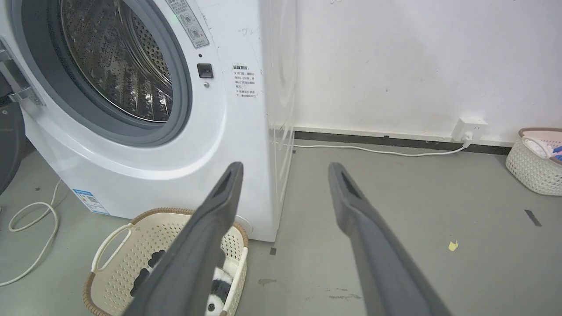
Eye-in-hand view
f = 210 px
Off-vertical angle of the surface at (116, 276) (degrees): 6
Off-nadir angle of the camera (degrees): 49
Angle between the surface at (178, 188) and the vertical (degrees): 1
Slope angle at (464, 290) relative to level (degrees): 0
